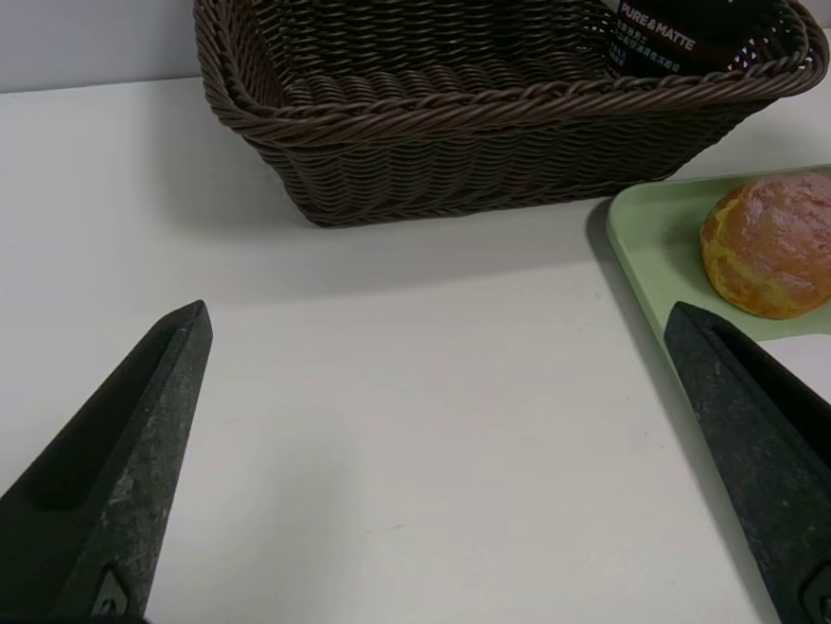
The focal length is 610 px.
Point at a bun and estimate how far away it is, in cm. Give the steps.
Position in the image: (786, 240)
Opposite edges: (740, 185), (830, 299)
Apparent size = sqrt((830 - 740)**2 + (299 - 185)**2) = 145 px
Physical size ~ 7.0 cm
Distance from the camera = focal length * physical size / apparent size = 610 * 7.0 / 145 = 29.4 cm
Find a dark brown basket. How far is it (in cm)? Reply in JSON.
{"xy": [484, 124], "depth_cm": 25.8}
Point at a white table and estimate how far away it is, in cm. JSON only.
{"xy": [370, 454], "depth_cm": 27.5}
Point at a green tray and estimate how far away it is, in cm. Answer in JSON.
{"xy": [640, 247], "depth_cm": 34.0}
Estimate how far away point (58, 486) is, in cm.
7.5
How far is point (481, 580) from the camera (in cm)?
24.6
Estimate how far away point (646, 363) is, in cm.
30.2
